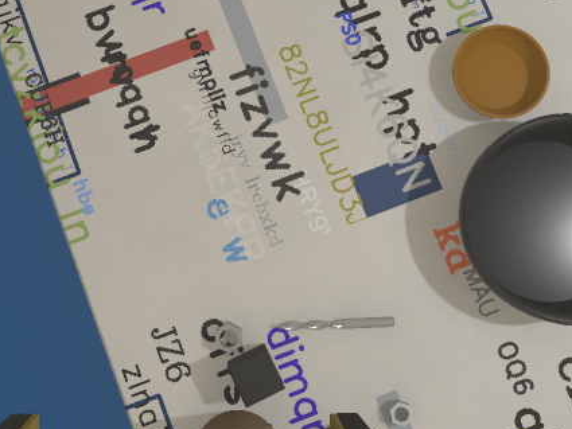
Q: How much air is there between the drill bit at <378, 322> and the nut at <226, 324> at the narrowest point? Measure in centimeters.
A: 2.3
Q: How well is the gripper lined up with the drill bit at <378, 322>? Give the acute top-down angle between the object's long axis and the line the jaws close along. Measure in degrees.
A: 2
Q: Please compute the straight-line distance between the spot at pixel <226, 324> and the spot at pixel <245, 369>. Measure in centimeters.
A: 3.0
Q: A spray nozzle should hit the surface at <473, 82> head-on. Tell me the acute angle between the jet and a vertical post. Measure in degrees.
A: 0
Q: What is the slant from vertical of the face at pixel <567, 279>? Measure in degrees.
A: 90
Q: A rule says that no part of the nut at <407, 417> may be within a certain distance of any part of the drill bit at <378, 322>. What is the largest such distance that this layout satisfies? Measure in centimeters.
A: 4.4
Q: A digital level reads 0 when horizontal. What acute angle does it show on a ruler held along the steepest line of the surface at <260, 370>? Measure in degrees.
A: 0
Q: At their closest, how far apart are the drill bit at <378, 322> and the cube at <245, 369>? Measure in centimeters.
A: 1.3
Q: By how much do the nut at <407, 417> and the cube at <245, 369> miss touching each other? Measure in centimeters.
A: 6.6
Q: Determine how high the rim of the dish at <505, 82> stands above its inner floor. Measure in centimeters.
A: 1.0
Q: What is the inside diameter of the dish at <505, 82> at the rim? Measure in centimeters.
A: 5.6
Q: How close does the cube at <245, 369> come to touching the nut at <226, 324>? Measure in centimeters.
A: 0.4
